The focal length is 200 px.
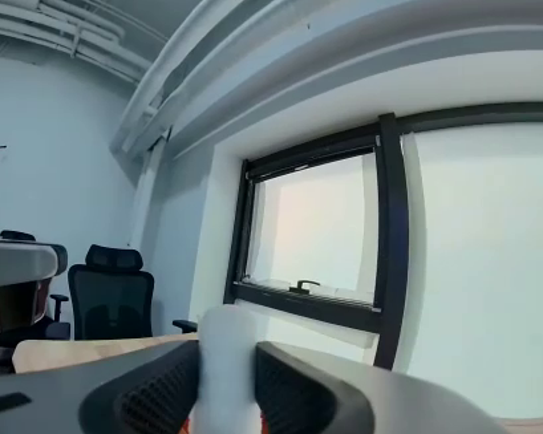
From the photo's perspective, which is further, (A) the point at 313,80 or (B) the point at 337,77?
(A) the point at 313,80

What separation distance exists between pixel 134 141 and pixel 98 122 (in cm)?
51.4

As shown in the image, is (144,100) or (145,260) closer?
(144,100)

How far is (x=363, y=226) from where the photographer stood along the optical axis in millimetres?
961

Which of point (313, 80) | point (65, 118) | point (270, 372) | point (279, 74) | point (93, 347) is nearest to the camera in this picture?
point (270, 372)

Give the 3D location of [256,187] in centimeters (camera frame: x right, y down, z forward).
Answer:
(-9.9, -20.5, 140.8)

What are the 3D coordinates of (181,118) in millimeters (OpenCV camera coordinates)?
(-644, -758, 1353)

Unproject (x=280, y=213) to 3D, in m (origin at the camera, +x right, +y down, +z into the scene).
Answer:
(0.059, -0.026, 1.279)

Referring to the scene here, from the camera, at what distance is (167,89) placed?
71.94 inches

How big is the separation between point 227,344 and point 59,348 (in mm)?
630

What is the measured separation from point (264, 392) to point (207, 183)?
1241 millimetres

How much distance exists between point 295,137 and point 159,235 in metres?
1.283

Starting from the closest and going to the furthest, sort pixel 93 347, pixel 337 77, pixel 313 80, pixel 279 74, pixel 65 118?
pixel 93 347
pixel 337 77
pixel 313 80
pixel 279 74
pixel 65 118

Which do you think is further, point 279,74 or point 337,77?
point 279,74

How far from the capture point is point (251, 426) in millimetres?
72

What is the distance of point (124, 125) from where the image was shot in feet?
4.178

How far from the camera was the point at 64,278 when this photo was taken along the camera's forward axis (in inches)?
42.87

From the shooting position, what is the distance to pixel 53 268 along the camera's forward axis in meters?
0.094

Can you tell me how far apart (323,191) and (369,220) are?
1.004 ft

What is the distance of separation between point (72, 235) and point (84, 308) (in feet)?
3.133

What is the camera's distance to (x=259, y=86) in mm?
1098

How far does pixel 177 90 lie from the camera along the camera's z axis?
1076mm

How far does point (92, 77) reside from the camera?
1382 millimetres
